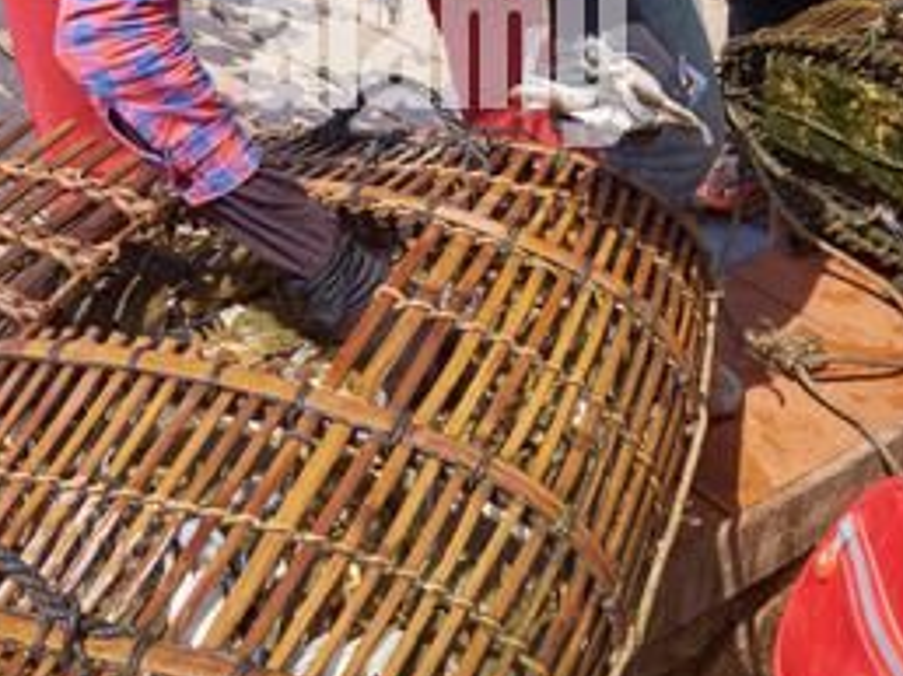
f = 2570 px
The camera is separated from the work glove at (302,253) by 2.31 m.
The Euclidean distance from the point at (561,488) to the work glove at (302,253) measures 0.34 m.
The point at (561,488) lies at roughly 2.12 m from the camera.
Straight-line distance, the point at (551,292) to the point at (117,397): 0.39 m.
From the lens, the point at (117,397) is about 2.23 m away.
The distance between the lens and the point at (551,292) is 2.29 m.
